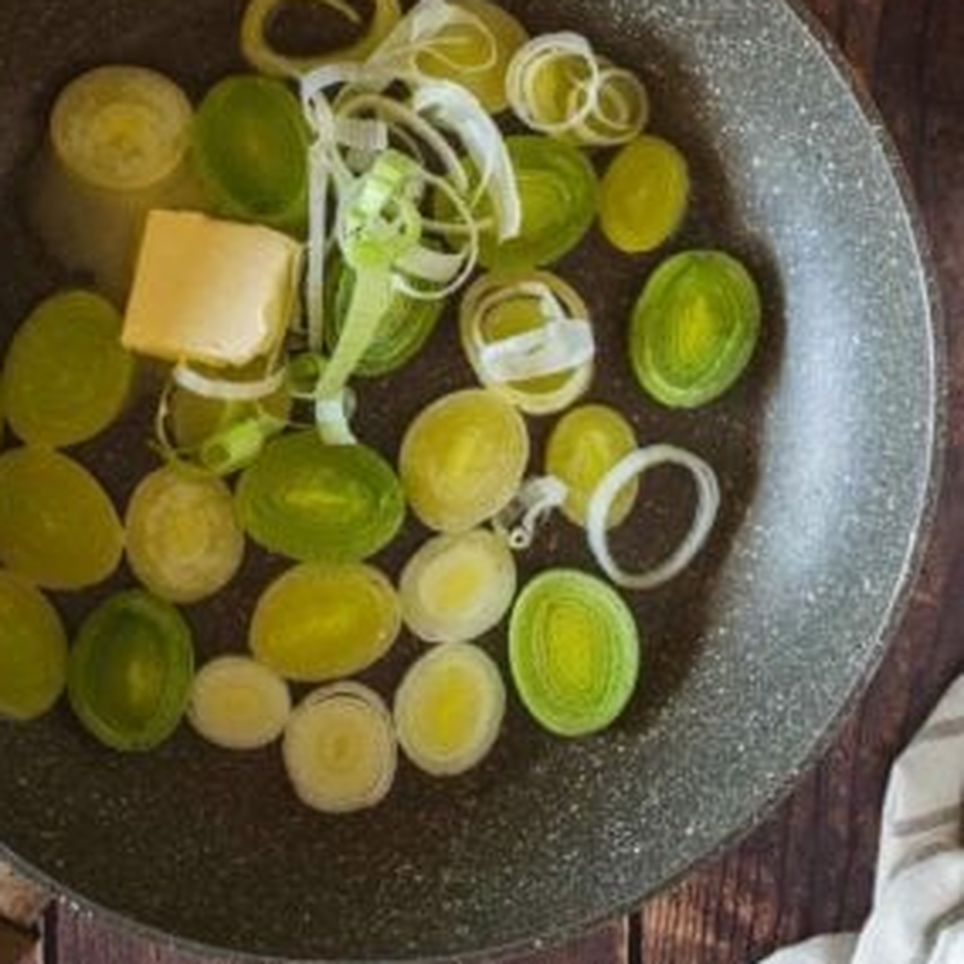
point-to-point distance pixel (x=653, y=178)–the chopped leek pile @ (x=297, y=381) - 0.099 meters
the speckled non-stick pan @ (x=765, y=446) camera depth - 0.939 meters
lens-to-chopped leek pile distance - 0.916 meters
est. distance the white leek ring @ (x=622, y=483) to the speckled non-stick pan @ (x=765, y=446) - 0.037 meters
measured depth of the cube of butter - 0.901 meters
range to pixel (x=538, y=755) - 0.936 meters
